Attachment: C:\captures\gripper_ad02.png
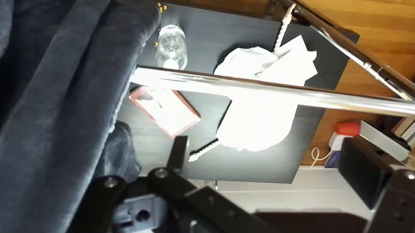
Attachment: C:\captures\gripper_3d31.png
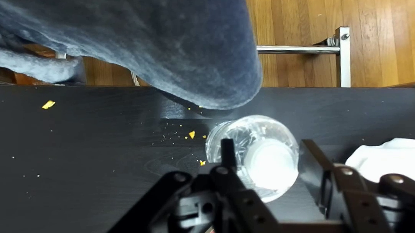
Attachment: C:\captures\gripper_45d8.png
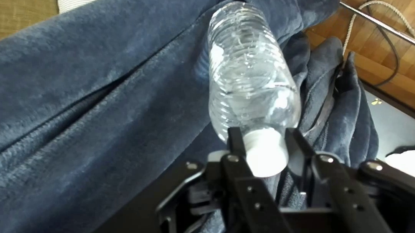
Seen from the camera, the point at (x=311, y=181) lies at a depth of 12.9 centimetres.
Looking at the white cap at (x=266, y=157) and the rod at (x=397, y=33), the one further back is the rod.
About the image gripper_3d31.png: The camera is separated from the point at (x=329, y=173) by 11.1 centimetres.
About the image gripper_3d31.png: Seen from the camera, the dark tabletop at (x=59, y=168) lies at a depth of 35.5 centimetres.
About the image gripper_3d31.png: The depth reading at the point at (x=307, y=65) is 84.8 centimetres.
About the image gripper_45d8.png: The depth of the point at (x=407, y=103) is 126.1 centimetres.
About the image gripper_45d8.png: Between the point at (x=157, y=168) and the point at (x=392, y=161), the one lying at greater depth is the point at (x=392, y=161).
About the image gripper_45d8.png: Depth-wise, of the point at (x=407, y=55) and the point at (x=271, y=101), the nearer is the point at (x=271, y=101).
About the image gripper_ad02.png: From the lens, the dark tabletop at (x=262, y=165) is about 101.0 centimetres away.
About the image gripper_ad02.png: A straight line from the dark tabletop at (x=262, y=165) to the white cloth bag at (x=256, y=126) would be 22.6 centimetres long.
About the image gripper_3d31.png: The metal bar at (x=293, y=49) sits 77.0 centimetres from the camera.
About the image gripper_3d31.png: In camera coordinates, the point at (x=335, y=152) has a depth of 37.7 centimetres.
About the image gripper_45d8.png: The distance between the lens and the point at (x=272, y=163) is 15.7 centimetres.
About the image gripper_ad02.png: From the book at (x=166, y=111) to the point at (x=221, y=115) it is 16.7 centimetres.
